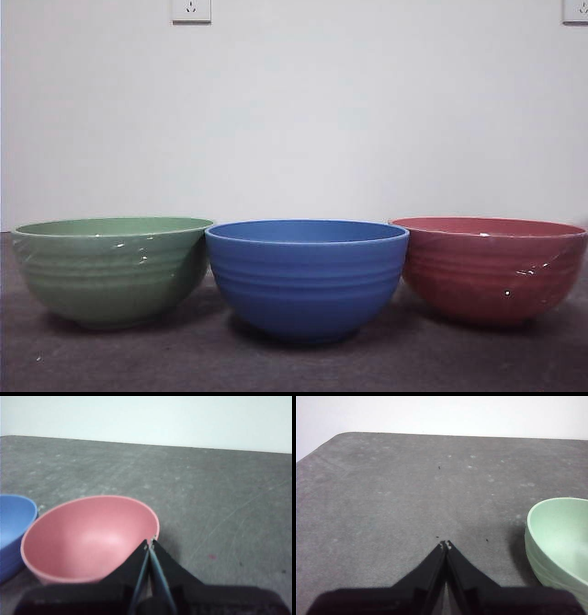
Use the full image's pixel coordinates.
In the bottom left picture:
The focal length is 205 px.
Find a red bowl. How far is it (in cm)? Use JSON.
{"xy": [86, 537], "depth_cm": 28.8}
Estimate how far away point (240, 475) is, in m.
0.526
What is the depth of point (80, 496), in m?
0.441
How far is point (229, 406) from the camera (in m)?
0.650
